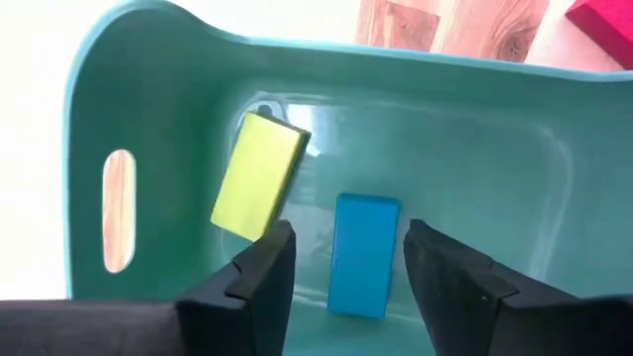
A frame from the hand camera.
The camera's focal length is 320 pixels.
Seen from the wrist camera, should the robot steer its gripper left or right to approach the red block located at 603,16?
right

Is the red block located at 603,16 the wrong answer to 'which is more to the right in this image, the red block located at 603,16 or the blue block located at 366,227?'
no

